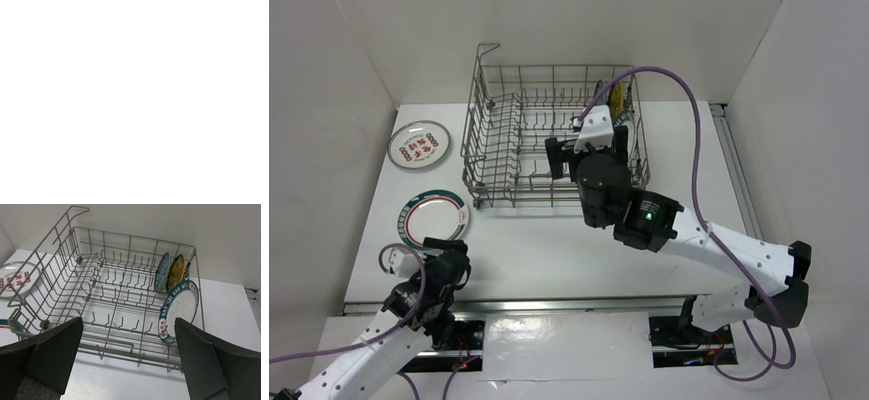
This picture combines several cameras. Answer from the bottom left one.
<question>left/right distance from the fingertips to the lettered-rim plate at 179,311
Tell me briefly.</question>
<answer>Around 14.5 cm to the right.</answer>
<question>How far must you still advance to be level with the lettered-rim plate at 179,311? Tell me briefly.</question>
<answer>21.4 cm along the approach axis.</answer>
